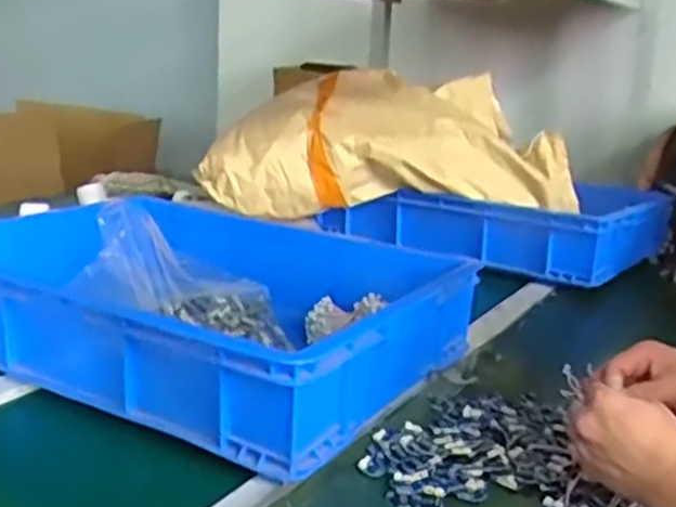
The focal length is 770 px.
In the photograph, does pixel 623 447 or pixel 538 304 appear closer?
pixel 623 447

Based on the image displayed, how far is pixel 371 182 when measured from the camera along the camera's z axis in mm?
1384

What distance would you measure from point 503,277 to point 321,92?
0.474 meters

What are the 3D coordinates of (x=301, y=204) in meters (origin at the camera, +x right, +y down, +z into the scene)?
(-0.065, -0.088, 1.375)

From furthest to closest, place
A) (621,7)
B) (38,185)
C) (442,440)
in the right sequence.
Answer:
1. (38,185)
2. (621,7)
3. (442,440)

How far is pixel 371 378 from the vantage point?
2.506 ft

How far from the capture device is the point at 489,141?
136.5cm

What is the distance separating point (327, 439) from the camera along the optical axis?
70.2 cm

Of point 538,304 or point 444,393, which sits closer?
point 444,393

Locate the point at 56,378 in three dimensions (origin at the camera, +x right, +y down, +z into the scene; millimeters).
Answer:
(-291, 130, 797)

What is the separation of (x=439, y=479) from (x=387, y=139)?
78.2 centimetres

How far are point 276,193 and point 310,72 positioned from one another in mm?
965

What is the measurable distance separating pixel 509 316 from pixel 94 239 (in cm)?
60.8

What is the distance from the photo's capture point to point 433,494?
25.97 inches

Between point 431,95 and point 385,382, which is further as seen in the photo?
point 431,95

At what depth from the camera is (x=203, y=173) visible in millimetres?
1347

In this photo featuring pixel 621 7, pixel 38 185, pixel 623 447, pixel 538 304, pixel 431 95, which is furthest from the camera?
pixel 38 185

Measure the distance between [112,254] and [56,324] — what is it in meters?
0.149

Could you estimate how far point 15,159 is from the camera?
2412mm

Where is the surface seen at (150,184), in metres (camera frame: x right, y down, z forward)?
(-0.421, -0.154, 1.721)

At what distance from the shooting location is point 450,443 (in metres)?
0.731

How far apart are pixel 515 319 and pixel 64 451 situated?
654 millimetres

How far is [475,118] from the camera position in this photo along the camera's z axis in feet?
4.639
